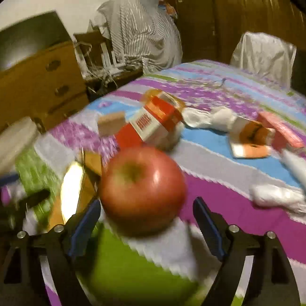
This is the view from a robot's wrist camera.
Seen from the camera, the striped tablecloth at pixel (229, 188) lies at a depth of 14.7 cm.
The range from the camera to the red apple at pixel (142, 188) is 10.4 cm.
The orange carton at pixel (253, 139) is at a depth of 20.2 cm.
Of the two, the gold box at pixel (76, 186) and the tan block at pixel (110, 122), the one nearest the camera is the gold box.
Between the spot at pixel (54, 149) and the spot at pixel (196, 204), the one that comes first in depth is the spot at pixel (196, 204).
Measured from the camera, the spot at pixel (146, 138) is 17.3 cm away.
